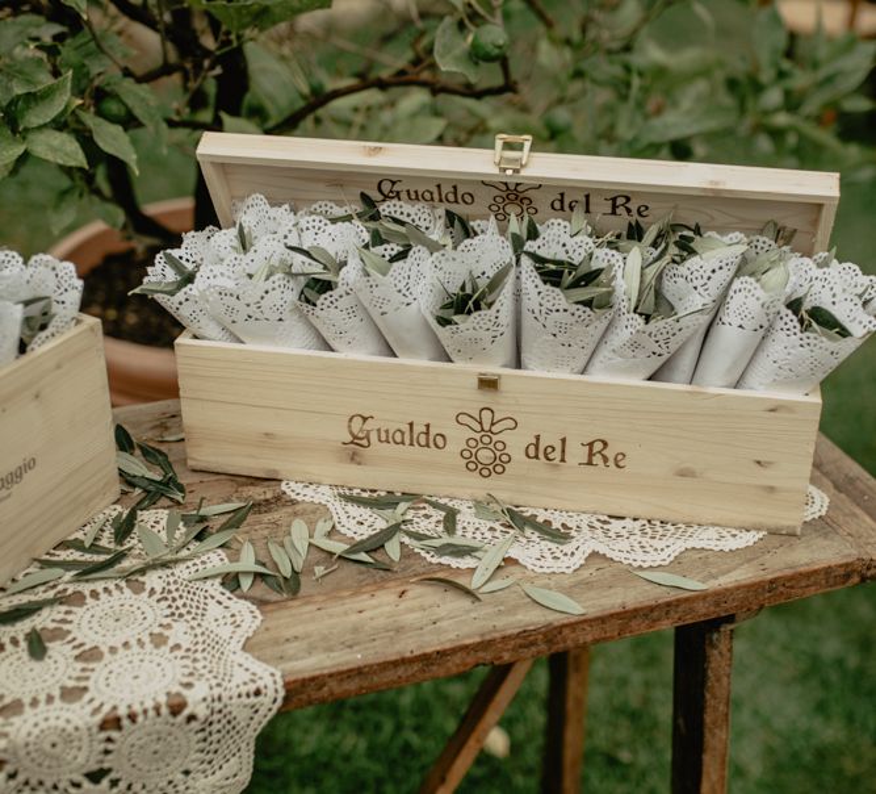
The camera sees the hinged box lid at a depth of 1.27 m.
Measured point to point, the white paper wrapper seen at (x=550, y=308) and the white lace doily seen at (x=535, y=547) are 0.19 m apart.
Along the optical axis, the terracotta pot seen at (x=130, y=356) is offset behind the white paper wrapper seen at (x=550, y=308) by 0.42 m.
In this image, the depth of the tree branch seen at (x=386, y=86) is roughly 1.54 m.
